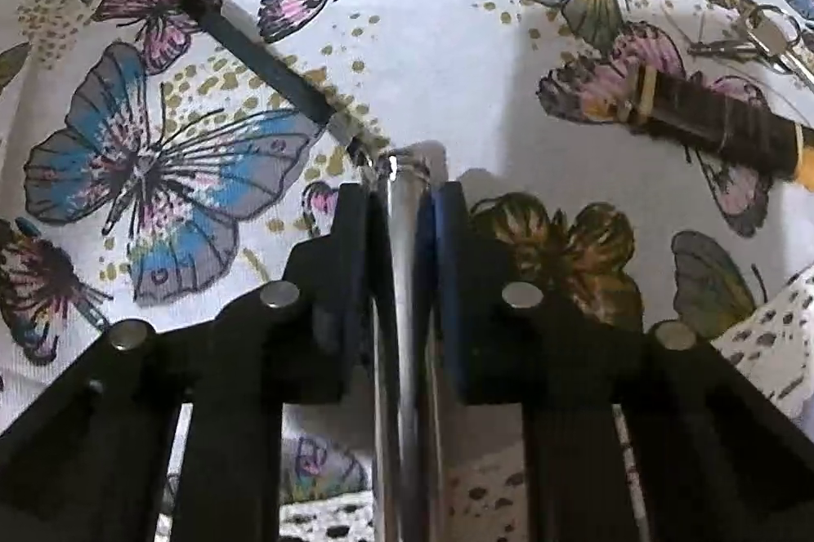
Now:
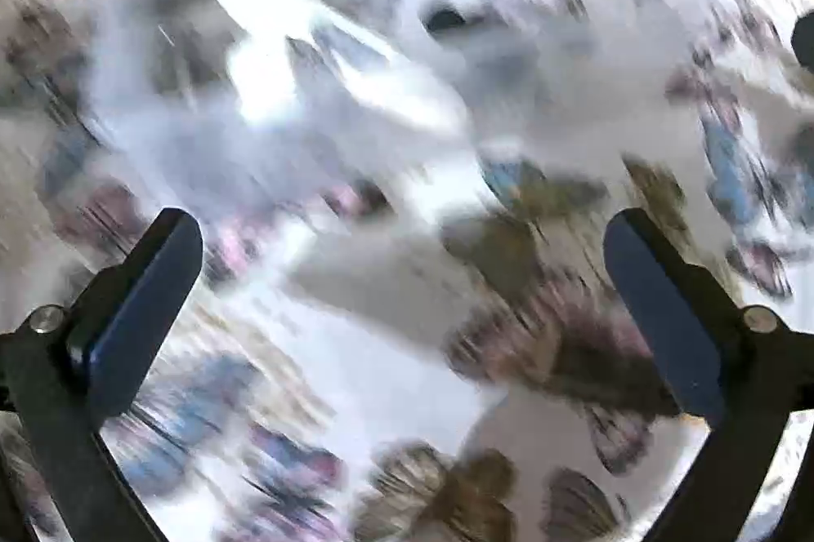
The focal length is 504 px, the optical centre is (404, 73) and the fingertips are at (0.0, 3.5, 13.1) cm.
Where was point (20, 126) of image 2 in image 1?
out of view
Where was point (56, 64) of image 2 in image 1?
out of view
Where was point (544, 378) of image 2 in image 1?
[644, 116]
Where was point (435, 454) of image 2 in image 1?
[532, 201]
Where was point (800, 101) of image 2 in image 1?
out of view
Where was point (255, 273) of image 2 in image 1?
[316, 20]
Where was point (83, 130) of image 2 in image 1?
out of view
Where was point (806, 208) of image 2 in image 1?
out of view
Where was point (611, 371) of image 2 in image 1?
[714, 113]
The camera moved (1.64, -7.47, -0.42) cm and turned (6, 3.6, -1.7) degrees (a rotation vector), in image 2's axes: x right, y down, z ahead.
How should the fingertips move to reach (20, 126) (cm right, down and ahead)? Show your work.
Match in image 1: out of view, so can't triangulate
Estimated depth ~ 19.6 cm
Right of the camera ~ -19.1 cm
Down from the camera ~ 2.6 cm
From the fingertips = (right, down, depth) - fingertips = (-19.1, 2.6, 19.6) - (0.0, 3.5, 13.1) = (-19.1, -0.9, 6.5) cm
Would closing now pinch that exact spot? no
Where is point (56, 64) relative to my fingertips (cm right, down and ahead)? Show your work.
Match in image 1: out of view, so can't triangulate
Estimated depth ~ 22.2 cm
Right of the camera ~ -18.5 cm
Down from the camera ~ -0.5 cm
From the fingertips = (right, down, depth) - fingertips = (-18.5, -0.5, 22.2) - (0.0, 3.5, 13.1) = (-18.5, -4.0, 9.1) cm
Would closing now pinch that exact spot? no
